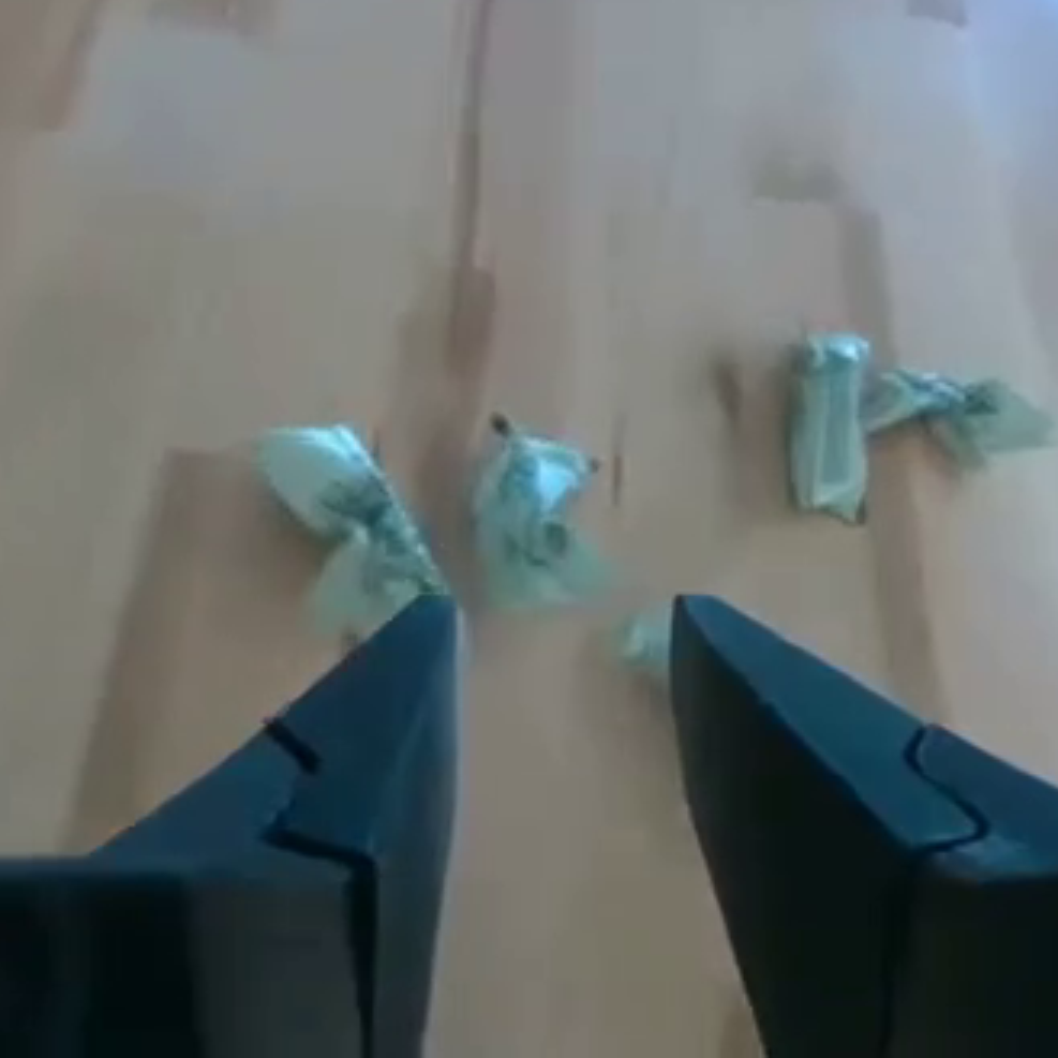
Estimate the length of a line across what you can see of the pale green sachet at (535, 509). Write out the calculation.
Physical size ≈ 3.7 cm
Edges: (529, 436), (544, 605)
Apparent size = √((544 − 529)² + (605 − 436)²) = 170 px
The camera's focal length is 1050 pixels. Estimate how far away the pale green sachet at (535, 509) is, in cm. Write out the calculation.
Distance from the camera = focal length × physical size / apparent size = 1050 × 3.7 / 170 = 22.9 cm
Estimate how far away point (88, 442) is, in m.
0.218
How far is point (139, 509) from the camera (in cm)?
21.4
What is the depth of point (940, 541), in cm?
25.2
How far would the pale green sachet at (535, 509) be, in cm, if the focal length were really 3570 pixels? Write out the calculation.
Distance from the camera = focal length × physical size / apparent size = 3570 × 3.7 / 170 = 77.7 cm
